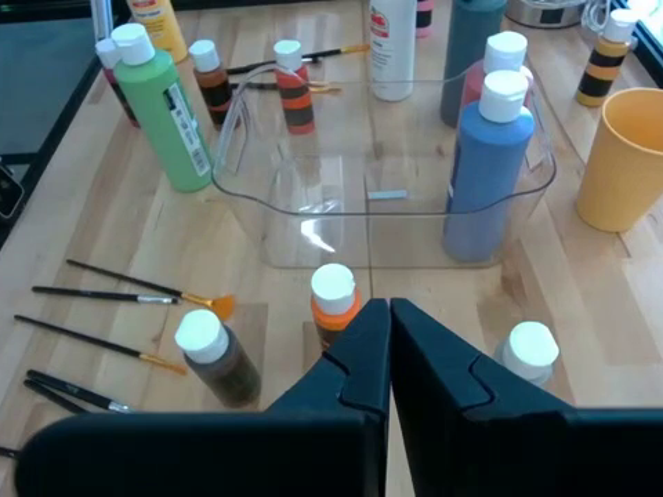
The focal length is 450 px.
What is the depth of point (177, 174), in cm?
45.1
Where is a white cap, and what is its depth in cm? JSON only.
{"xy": [200, 336], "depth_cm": 26.2}
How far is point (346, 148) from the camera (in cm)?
50.0
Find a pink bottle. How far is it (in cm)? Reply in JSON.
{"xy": [508, 43], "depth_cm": 30.4}
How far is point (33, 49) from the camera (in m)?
2.362
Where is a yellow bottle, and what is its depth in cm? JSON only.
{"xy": [165, 20], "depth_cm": 58.5}
